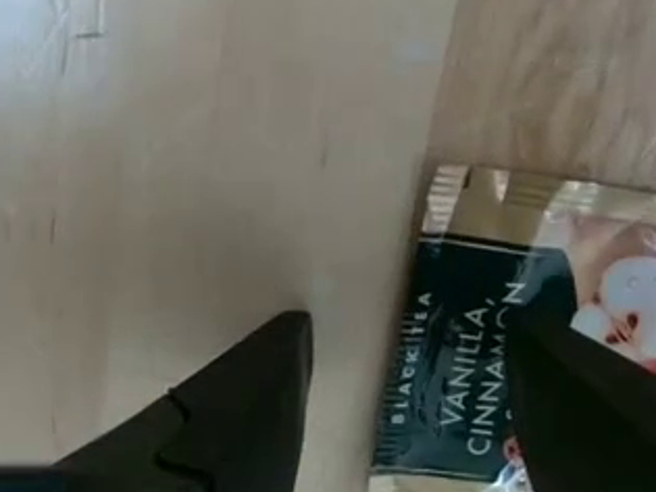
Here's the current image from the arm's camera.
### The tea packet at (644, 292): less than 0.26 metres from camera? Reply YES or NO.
YES

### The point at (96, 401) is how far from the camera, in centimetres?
roughly 9.9 centimetres

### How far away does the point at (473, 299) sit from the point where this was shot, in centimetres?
roughly 10.0 centimetres

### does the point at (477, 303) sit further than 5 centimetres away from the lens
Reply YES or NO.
YES

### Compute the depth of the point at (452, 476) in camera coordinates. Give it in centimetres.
roughly 11.1 centimetres

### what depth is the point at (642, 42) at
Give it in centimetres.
roughly 9.1 centimetres

